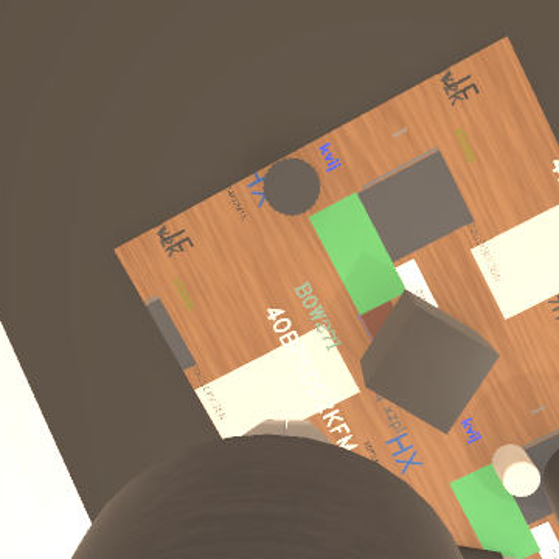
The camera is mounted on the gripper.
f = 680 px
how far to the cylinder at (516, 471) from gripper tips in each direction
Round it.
right 14 cm; down 14 cm; forward 25 cm
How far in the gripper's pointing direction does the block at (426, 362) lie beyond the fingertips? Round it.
23 cm
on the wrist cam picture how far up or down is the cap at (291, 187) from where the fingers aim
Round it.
up 4 cm
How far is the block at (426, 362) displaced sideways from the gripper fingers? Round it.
right 7 cm
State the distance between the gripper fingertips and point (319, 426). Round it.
31 cm
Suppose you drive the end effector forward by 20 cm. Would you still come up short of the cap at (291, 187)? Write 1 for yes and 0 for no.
1
